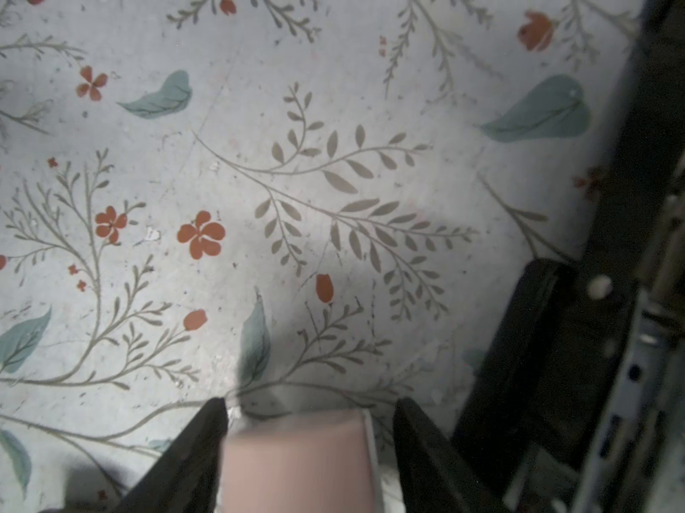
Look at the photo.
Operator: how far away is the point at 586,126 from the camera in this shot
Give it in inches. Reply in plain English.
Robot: The point at 586,126 appears at a camera distance of 4.0 inches.
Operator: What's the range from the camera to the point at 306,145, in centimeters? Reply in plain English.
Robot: In this image, the depth of the point at 306,145 is roughly 10.0 centimeters.
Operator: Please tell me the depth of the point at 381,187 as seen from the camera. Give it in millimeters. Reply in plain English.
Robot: The camera is separated from the point at 381,187 by 101 millimeters.
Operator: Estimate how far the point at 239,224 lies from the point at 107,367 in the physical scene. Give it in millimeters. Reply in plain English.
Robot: The actual distance between the point at 107,367 and the point at 239,224 is close to 73 millimeters.
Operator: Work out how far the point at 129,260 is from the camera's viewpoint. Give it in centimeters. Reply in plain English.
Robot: In this image, the depth of the point at 129,260 is roughly 10.0 centimeters.
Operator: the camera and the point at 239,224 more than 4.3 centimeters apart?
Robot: Yep
